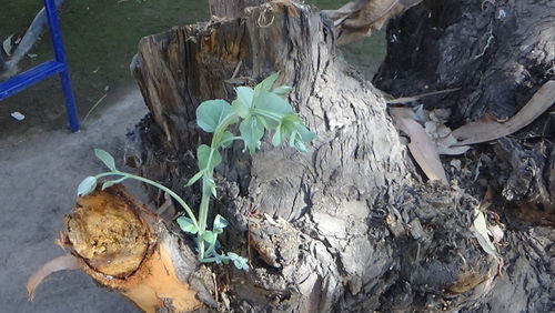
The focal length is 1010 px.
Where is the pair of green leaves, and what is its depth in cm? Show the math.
Position in the image: (194, 230)
Opposite edges: (179, 225), (225, 226)
Size in the image = sqrt((225 - 179)^2 + (226 - 225)^2) = 46 px
Physical size ≈ 6.8 cm
Distance = focal length * physical size / size in the image = 1010 * 6.8 / 46 = 149.3 cm
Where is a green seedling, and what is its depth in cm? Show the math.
Position in the image: (209, 158)
Opposite edges: (175, 200), (291, 89)
Size in the image = sqrt((291 - 175)^2 + (200 - 89)^2) = 161 px
Physical size ≈ 21.9 cm
Distance = focal length * physical size / size in the image = 1010 * 21.9 / 161 = 137.4 cm
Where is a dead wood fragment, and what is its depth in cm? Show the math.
Position in the image: (420, 144)
Opposite edges: (397, 108), (443, 182)
Size in the image = sqrt((443 - 397)^2 + (182 - 108)^2) = 87 px
Physical size ≈ 15.1 cm
Distance = focal length * physical size / size in the image = 1010 * 15.1 / 87 = 175.3 cm
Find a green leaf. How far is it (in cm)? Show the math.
Position in the image: (251, 132)
Opposite edges: (251, 117), (251, 153)
Size in the image = 153 - 117 = 36 px
Physical size ≈ 5.0 cm
Distance = focal length * physical size / size in the image = 1010 * 5.0 / 36 = 140.3 cm
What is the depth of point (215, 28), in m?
1.59
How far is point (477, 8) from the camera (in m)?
1.99
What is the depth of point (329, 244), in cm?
153.9
